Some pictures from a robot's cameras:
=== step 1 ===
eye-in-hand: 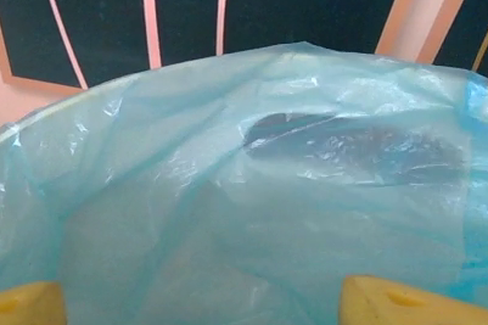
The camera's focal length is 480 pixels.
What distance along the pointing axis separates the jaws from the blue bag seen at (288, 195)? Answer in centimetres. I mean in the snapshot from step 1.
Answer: around 10.1 centimeters
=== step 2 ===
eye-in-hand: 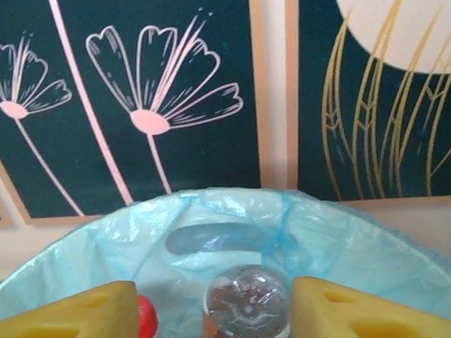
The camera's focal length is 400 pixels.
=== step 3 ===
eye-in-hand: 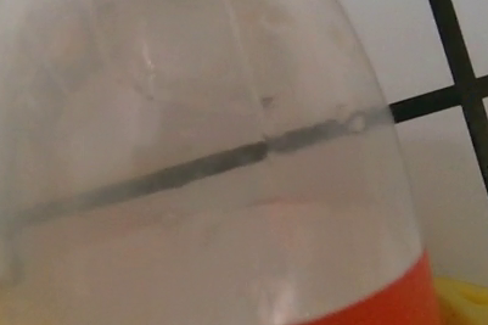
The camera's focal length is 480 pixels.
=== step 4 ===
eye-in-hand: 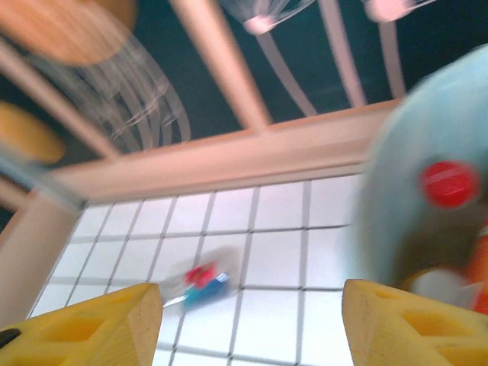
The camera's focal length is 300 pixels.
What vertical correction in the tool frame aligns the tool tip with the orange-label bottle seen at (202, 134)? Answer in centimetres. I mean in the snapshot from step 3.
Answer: up by 3.3 centimeters
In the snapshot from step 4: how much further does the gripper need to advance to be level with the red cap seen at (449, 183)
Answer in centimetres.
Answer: around 11.7 centimeters
